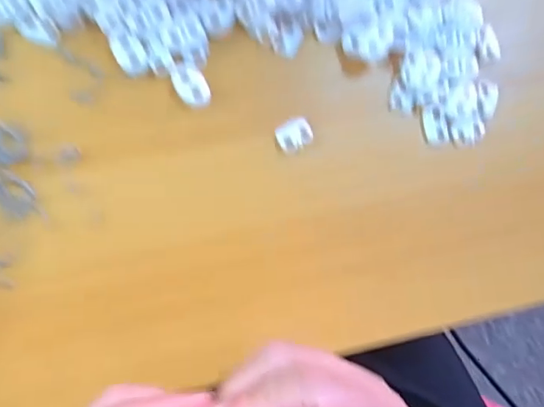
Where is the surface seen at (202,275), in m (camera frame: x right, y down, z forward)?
(-0.035, 0.036, 0.237)

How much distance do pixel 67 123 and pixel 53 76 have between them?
2.7 cm

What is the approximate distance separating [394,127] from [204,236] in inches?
4.69

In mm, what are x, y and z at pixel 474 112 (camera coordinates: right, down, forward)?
(111, -50, 268)

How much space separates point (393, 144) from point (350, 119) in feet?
0.090

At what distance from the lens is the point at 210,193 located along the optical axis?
0.795ft

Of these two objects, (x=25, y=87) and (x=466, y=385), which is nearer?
(x=25, y=87)

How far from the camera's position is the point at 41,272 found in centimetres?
22.6

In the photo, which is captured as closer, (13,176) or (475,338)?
(13,176)

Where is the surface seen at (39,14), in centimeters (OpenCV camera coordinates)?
(-11.7, -9.6, 23.3)

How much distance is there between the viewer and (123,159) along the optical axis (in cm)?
23.3

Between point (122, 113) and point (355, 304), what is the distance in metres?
0.156

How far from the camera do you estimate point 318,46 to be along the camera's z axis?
0.853ft

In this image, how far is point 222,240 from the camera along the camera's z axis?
0.789 feet

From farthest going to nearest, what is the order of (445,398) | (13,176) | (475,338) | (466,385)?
(475,338) → (466,385) → (445,398) → (13,176)

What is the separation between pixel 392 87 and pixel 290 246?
10.4 centimetres

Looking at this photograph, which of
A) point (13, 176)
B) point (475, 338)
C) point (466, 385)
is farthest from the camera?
point (475, 338)

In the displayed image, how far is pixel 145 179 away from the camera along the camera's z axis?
9.21 inches

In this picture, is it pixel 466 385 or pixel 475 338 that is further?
pixel 475 338

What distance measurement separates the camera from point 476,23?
27.0cm

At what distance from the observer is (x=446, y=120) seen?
0.265 meters

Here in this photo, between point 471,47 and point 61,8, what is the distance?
0.722 ft

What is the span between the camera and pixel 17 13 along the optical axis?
232 millimetres
